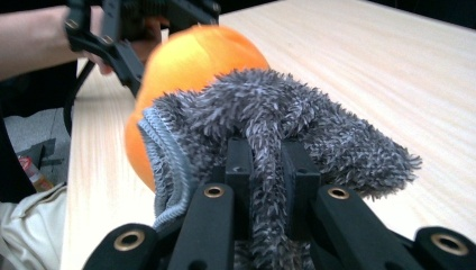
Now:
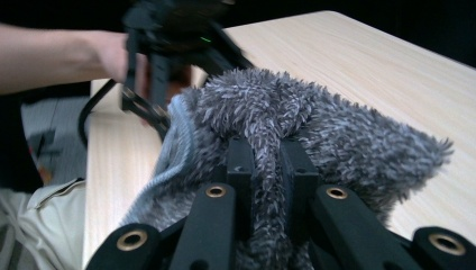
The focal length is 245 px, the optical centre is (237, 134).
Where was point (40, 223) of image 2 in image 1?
[26, 233]
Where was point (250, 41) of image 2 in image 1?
[241, 26]
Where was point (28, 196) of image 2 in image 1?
[14, 206]
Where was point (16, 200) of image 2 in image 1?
[1, 211]
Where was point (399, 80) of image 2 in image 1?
[404, 52]
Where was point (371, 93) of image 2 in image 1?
[375, 68]
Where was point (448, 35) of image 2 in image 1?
[450, 11]
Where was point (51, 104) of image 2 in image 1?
[49, 114]
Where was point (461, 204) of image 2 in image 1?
out of view
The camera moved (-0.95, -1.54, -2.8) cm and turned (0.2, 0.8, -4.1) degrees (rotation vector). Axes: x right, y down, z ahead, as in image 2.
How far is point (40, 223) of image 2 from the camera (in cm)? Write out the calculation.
Same point in image 1: (26, 233)
Lens distortion: small
With the camera's turn undone = (26, 233) rotated by (-0.2, -0.8, 4.1) degrees = (13, 220)
Disparity in x = 13 - 40 = -27 px
Pixels from centre = 13 - 237 = -224 px
Depth = (focal length × move right - pixels from centre × move ahead) / disparity = (245 × (-0.95) - (-224) × (-2.8)) / (-27) = (-232.75 - 627.2) / (-27) = -859.95 / (-27) = 31.9 cm
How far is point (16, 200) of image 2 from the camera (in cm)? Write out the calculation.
Same point in image 1: (1, 211)
Lens distortion: small
With the camera's turn undone = (1, 211) rotated by (-0.2, -0.8, 4.1) degrees = (-11, 196)
Disparity in x = -11 - 16 = -27 px
Pixels from centre = -11 - 237 = -248 px
Depth = (focal length × move right - pixels from centre × move ahead) / disparity = (245 × (-0.95) - (-248) × (-2.8)) / (-27) = (-232.75 - 694.4) / (-27) = -927.15 / (-27) = 34.3 cm
